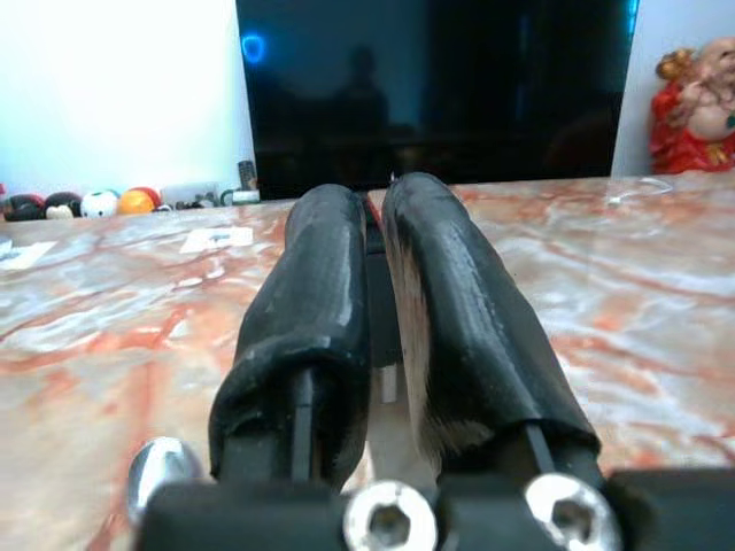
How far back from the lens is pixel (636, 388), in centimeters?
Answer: 30.5 cm
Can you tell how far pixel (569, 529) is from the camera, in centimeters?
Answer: 6.2 cm
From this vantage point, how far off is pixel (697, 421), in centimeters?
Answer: 27.3 cm
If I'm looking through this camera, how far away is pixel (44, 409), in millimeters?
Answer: 320 mm
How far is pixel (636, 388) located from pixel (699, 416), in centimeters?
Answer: 3.7 cm
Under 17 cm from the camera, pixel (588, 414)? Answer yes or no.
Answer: no
